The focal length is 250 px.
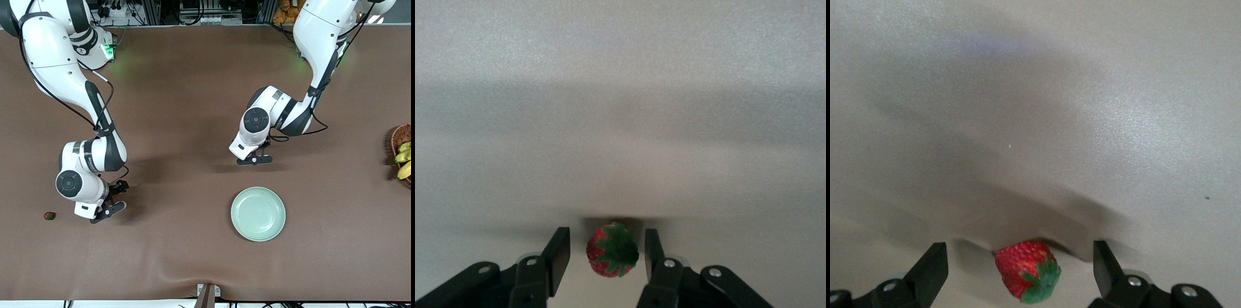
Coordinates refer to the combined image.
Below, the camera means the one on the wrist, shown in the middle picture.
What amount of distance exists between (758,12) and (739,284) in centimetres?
12.6

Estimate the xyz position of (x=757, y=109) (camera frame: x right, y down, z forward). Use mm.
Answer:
(73, -26, 134)

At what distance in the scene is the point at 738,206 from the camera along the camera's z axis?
0.15 m

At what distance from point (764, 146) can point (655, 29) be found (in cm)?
8.8

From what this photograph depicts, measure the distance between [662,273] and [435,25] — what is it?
178 mm

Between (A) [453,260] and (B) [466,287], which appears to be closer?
(B) [466,287]

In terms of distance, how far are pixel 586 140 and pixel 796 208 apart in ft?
0.43

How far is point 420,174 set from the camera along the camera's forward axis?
0.556ft

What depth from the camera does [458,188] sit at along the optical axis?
0.556ft

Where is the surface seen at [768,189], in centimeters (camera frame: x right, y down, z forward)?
(8.7, 2.0, 14.7)

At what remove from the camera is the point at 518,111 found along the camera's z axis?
14.9 centimetres

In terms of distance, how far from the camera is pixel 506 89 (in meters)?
0.15

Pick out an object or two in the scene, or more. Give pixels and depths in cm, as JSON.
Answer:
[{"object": "strawberry", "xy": [612, 250], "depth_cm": 14.3}]

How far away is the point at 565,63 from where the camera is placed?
13.8 cm

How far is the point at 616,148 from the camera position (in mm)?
149

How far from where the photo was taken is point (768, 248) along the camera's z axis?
158 millimetres

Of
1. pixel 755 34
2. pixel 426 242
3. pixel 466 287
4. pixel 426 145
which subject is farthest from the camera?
pixel 426 242

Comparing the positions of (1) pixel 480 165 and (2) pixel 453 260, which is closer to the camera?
(1) pixel 480 165
